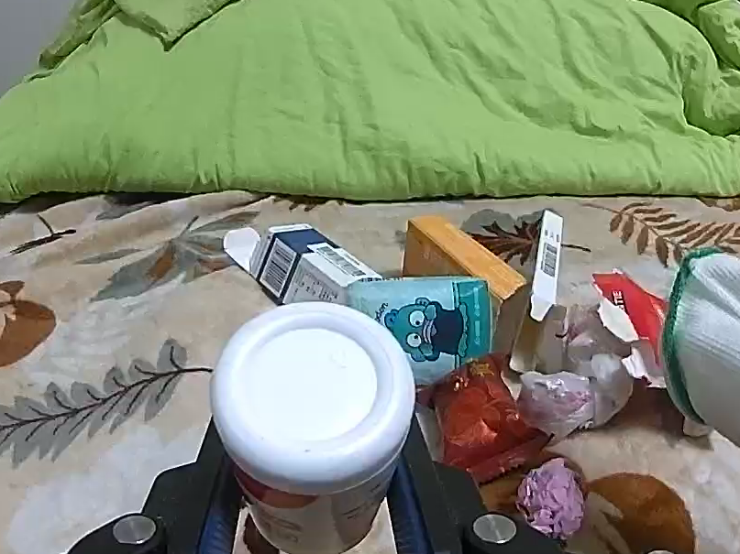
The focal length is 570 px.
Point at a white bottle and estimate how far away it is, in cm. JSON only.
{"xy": [310, 383], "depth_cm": 7.8}
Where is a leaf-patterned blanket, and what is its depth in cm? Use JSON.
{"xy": [9, 399], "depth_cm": 29.4}
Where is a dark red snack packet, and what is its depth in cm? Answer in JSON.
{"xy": [489, 440], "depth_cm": 22.1}
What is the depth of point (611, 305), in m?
0.247
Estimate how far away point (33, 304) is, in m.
0.382
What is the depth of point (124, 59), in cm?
57.9
